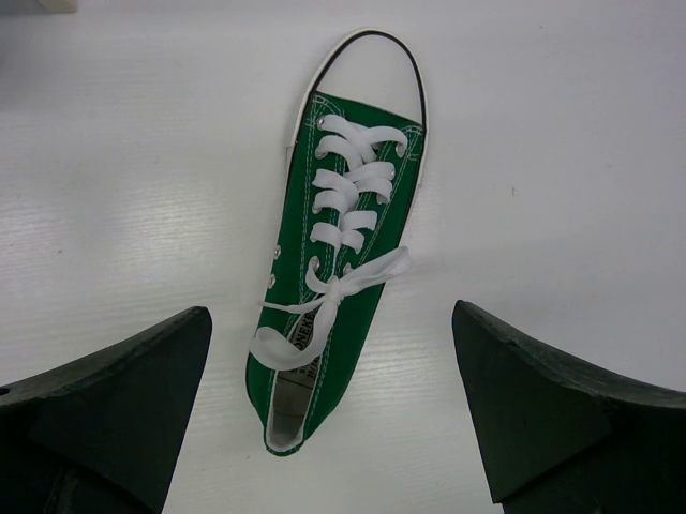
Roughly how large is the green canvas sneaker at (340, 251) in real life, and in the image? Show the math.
Real size ≈ 24.7 cm
Endpoints: (302, 442), (385, 33)
Size in the image = √((385 − 302)² + (442 − 33)²) = 417 px
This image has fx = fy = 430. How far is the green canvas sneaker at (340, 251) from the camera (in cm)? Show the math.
Depth = focal length × real size ÷ size in the image = 430 × 24.7 ÷ 417 = 25.5 cm
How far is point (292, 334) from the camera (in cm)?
22.4
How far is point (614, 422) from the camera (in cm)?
6.0
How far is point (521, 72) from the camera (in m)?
0.318
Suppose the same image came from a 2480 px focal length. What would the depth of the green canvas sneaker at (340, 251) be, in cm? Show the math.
Depth = focal length × real size ÷ size in the image = 2480 × 24.7 ÷ 417 = 146.9 cm
